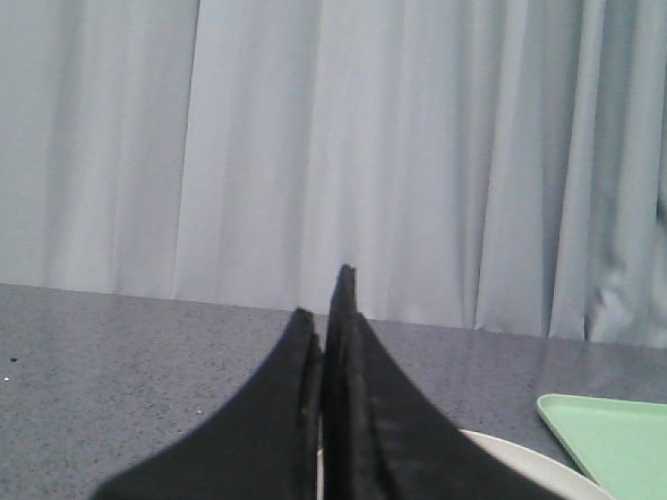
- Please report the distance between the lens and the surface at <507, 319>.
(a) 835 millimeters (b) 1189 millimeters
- a
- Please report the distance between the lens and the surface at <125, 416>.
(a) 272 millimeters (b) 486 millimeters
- b
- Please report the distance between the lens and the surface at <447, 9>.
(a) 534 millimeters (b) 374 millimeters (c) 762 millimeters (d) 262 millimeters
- c
